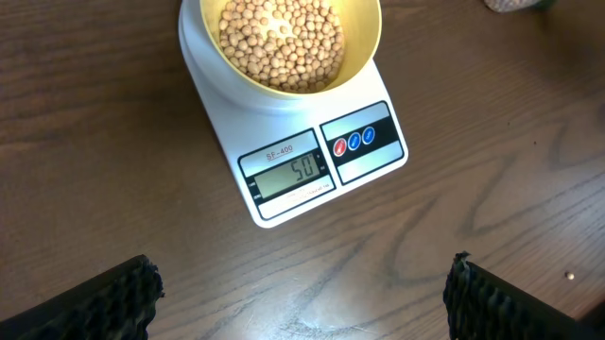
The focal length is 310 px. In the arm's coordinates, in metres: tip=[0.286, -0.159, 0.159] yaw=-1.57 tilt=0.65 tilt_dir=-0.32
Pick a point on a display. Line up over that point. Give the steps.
Display: pixel (287, 174)
Spot straight below the gripper: (256, 240)
Error right in the image: about 0.022 m
Error up in the image: about 0.053 m
Image right, in the arm's axes = (cos(yaw), sin(yaw)) = (cos(-1.57), sin(-1.57)) = (0.001, -1.000)
Image up, in the arm's axes = (-sin(yaw), cos(yaw)) = (1.000, 0.001)
Move = error right * image right + error up * image up = 0.022 * (0.001, -1.000) + 0.053 * (1.000, 0.001) = (0.053, -0.022) m
New position = tip + move = (0.286, -0.159) + (0.053, -0.022) = (0.339, -0.181) m
Distance to move = sqrt(0.053^2 + (-0.022)^2) = 0.057 m
Lined up before the move (within 0.02 m)? 0.057 >= 0.02, so no
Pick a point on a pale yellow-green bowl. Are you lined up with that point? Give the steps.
Pale yellow-green bowl: pixel (362, 42)
Spot straight below the gripper: (256, 240)
Error right in the image: about 0.065 m
Error up in the image: about 0.145 m
Image right, in the arm's axes = (cos(yaw), sin(yaw)) = (cos(-1.57), sin(-1.57)) = (0.001, -1.000)
Image up, in the arm's axes = (-sin(yaw), cos(yaw)) = (1.000, 0.001)
Move = error right * image right + error up * image up = 0.065 * (0.001, -1.000) + 0.145 * (1.000, 0.001) = (0.145, -0.065) m
New position = tip + move = (0.286, -0.159) + (0.145, -0.065) = (0.431, -0.224) m
Distance to move = sqrt(0.145^2 + (-0.065)^2) = 0.159 m
Lined up (within 0.02 m)? 0.159 >= 0.02, so no
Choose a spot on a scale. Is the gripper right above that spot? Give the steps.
Scale: pixel (321, 161)
Spot straight below the gripper: (256, 240)
Error right in the image: about 0.050 m
Error up in the image: about 0.065 m
Image right, in the arm's axes = (cos(yaw), sin(yaw)) = (cos(-1.57), sin(-1.57)) = (0.001, -1.000)
Image up, in the arm's axes = (-sin(yaw), cos(yaw)) = (1.000, 0.001)
Move = error right * image right + error up * image up = 0.050 * (0.001, -1.000) + 0.065 * (1.000, 0.001) = (0.065, -0.050) m
New position = tip + move = (0.286, -0.159) + (0.065, -0.050) = (0.351, -0.209) m
Distance to move = sqrt(0.065^2 + (-0.050)^2) = 0.082 m
Lined up (within 0.02 m)? 0.082 >= 0.02, so no
